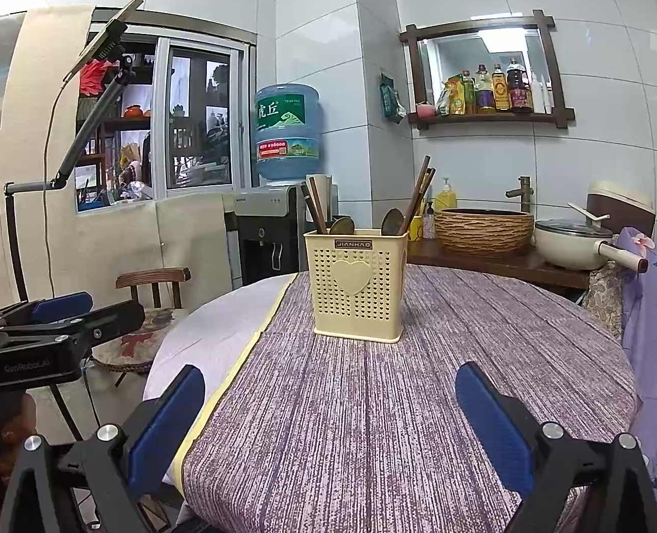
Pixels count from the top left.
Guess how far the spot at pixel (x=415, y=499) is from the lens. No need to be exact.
18 cm
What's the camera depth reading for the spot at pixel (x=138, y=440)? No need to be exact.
6 cm
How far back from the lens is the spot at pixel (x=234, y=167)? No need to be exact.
126 cm
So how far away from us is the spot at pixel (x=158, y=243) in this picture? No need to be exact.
101 cm
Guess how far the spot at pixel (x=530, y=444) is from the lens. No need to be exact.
6 cm
